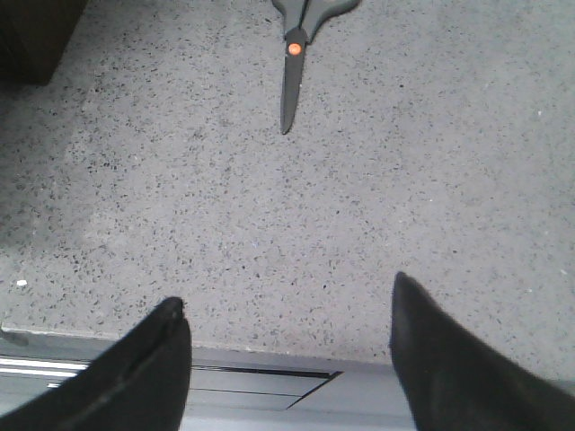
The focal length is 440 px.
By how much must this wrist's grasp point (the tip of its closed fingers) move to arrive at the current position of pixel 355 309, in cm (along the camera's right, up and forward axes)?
(4.0, -3.1, 15.1)

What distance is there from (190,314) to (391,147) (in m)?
0.18

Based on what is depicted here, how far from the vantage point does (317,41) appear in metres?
0.37

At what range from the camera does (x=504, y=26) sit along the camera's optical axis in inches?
16.04

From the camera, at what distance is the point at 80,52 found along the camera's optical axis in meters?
0.34

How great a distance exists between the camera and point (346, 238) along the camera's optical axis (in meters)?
0.29

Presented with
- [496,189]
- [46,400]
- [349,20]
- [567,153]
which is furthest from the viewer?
[349,20]

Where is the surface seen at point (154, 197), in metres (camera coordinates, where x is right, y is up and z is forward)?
(-0.085, 0.005, 0.288)

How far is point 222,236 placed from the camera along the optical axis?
0.28 m

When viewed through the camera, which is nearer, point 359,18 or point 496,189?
point 496,189

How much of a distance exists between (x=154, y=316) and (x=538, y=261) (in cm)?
27.9

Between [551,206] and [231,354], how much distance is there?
0.24 metres

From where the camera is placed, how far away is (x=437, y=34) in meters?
0.39

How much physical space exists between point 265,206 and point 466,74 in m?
0.21

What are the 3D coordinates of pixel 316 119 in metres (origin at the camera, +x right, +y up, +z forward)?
(0.024, 0.064, 0.333)

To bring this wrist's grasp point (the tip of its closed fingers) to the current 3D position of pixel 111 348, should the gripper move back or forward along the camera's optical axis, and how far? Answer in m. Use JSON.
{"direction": "back", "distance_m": 0.029}

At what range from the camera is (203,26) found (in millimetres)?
367

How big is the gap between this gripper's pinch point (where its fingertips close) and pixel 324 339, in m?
0.15

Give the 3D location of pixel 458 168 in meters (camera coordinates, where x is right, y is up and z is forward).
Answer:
(0.127, 0.027, 0.325)

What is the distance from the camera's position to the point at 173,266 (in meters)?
0.27

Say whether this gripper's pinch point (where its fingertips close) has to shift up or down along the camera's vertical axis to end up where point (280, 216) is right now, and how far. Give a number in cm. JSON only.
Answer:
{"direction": "up", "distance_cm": 2.4}

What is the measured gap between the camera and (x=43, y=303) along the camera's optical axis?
0.25m

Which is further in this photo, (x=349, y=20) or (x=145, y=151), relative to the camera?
(x=349, y=20)

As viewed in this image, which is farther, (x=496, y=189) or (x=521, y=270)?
(x=496, y=189)

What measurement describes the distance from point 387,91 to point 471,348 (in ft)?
0.98

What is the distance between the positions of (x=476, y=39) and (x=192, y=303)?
332 mm

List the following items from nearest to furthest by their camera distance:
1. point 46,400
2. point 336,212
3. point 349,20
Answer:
point 46,400
point 336,212
point 349,20
